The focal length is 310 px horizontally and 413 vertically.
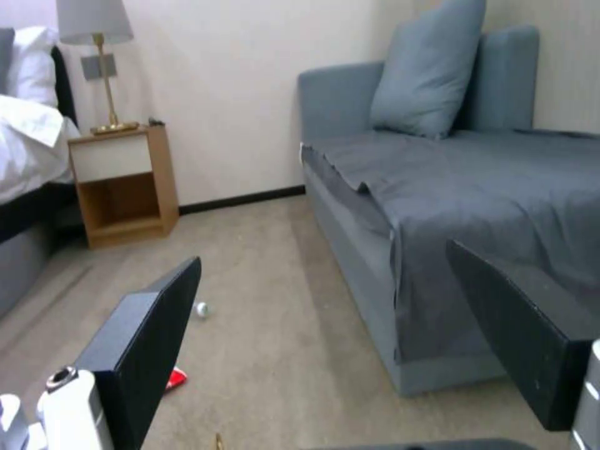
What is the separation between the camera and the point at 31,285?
1299 millimetres

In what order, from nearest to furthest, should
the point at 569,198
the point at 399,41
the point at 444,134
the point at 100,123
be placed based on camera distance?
1. the point at 569,198
2. the point at 444,134
3. the point at 399,41
4. the point at 100,123

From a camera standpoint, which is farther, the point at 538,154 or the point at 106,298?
the point at 106,298

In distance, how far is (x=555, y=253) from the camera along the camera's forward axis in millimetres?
524

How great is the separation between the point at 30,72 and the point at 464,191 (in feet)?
6.474

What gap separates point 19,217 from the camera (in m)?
1.245

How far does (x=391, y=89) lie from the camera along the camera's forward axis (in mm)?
1483

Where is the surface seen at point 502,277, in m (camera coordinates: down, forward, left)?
(0.013, 0.093, -0.062)

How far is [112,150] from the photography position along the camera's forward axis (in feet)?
4.975

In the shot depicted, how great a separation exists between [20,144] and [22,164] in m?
0.066

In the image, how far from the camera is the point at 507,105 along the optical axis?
3.654ft

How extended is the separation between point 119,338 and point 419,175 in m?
0.730

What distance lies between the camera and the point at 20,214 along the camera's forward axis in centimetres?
124.6

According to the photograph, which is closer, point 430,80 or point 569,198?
point 569,198

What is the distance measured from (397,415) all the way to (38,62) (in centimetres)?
200.5

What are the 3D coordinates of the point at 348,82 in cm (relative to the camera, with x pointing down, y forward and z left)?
(-59.8, 176.6, -27.9)

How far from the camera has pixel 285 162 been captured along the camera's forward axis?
199.3 centimetres

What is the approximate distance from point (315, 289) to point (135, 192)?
134.0 centimetres

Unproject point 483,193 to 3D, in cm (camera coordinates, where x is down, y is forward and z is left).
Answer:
(-4.0, 57.9, -34.8)

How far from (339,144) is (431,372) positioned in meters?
0.849

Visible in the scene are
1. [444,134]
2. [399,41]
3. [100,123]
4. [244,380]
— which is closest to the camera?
[244,380]

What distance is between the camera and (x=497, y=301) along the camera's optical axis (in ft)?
0.317

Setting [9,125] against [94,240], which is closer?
[9,125]
